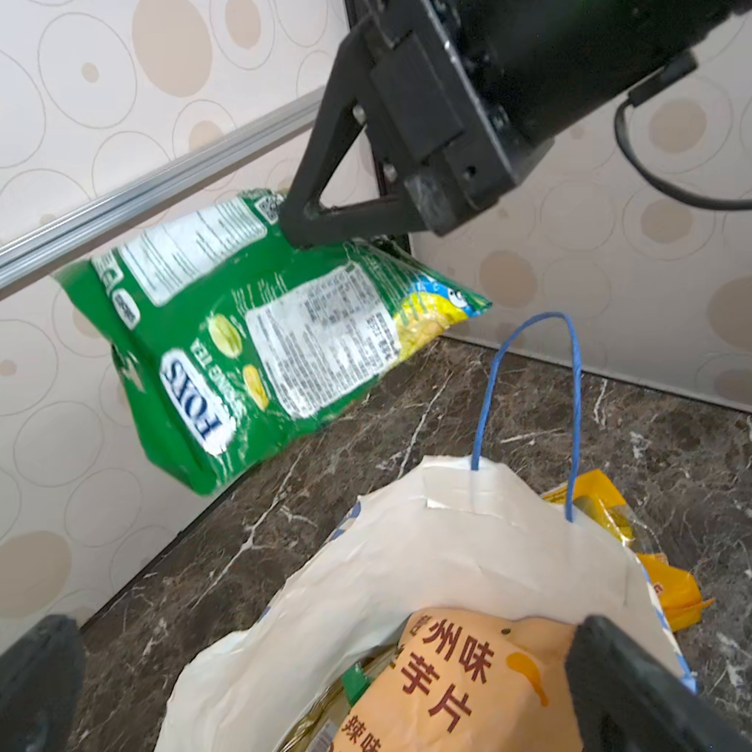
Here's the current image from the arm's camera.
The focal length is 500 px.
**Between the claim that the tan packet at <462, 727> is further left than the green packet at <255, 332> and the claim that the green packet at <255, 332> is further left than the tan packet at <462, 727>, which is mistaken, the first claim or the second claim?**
The first claim

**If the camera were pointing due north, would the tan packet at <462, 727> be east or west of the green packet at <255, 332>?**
East

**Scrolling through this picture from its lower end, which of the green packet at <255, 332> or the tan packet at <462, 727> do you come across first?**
The tan packet

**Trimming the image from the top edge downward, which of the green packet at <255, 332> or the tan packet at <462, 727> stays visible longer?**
The tan packet

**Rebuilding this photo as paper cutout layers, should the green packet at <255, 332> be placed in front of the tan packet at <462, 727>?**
Yes

